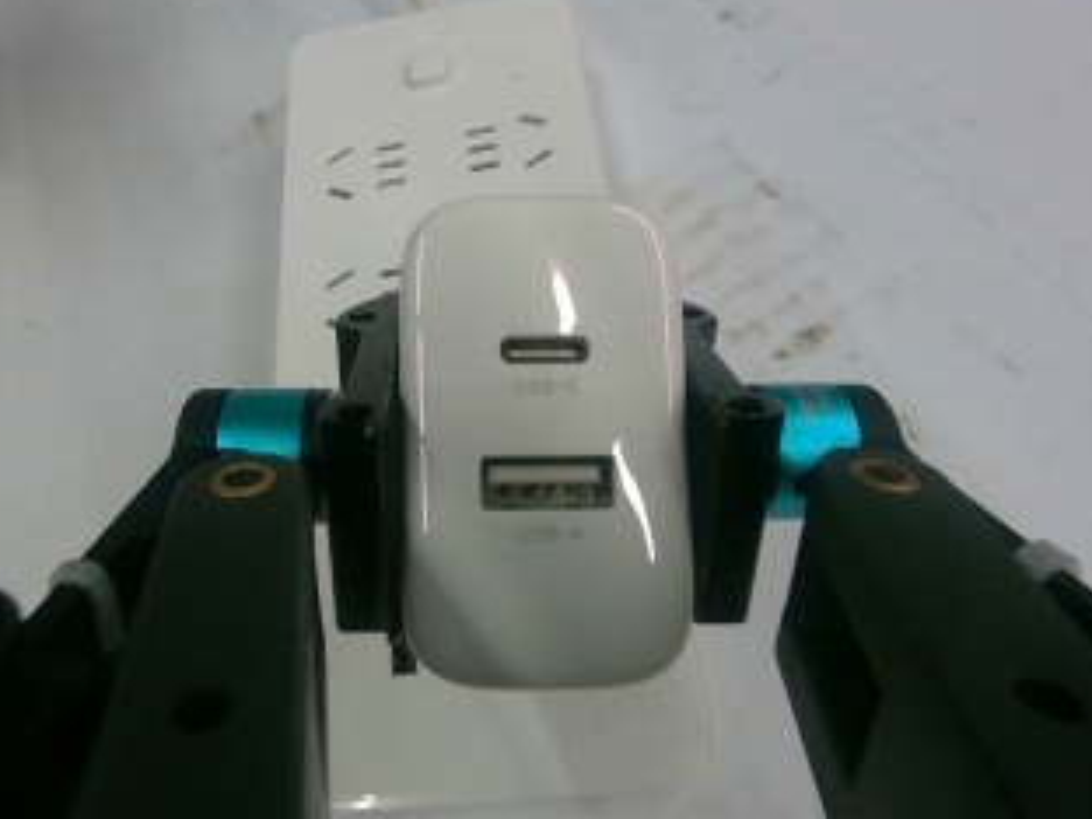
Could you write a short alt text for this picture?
A robot gripper holds a white charger above a white power strip on a pale surface.
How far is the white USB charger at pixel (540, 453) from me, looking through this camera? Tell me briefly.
Its depth is about 9.1 centimetres.
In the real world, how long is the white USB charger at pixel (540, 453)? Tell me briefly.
6.0 centimetres or so.
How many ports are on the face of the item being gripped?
Two
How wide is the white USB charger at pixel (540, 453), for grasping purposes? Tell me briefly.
3.3 centimetres
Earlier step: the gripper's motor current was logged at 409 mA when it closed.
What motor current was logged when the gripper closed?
409 mA
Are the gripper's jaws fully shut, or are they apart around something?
Apart, holding an object
